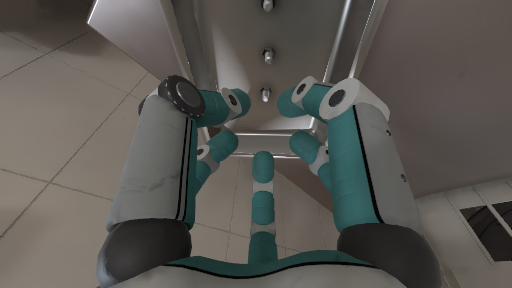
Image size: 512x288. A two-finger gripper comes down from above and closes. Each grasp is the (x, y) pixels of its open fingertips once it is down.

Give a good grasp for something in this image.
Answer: [[268, 66], [270, 35]]

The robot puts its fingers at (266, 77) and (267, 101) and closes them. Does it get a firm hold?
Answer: Yes

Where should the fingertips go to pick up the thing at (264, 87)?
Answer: [[252, 92], [280, 90]]

